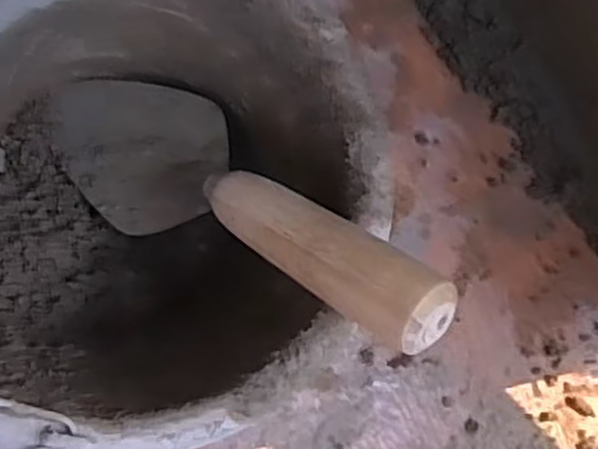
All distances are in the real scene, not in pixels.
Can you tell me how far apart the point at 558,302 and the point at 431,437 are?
4.86 inches

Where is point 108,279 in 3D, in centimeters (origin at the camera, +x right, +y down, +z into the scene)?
(-11.7, 3.4, 42.4)

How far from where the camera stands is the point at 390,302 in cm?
28.1

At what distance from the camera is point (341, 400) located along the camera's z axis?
488mm

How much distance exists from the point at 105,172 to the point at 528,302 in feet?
0.961

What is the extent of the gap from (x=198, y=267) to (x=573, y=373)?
10.03 inches

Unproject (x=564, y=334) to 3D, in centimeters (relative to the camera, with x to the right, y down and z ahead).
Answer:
(16.4, 7.0, 53.0)

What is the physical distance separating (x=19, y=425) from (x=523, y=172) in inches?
14.83

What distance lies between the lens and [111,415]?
0.299 meters

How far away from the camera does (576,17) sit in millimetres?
484

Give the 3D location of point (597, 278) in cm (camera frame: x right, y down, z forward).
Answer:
(18.7, 3.3, 53.8)

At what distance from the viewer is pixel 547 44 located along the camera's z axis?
51.2 cm

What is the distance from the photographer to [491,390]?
515 millimetres

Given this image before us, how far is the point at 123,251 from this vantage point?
1.410 feet

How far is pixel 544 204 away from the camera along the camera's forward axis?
1.749 feet

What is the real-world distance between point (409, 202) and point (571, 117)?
117 mm

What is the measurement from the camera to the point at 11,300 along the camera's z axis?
37.8cm

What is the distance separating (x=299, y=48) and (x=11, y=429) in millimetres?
214
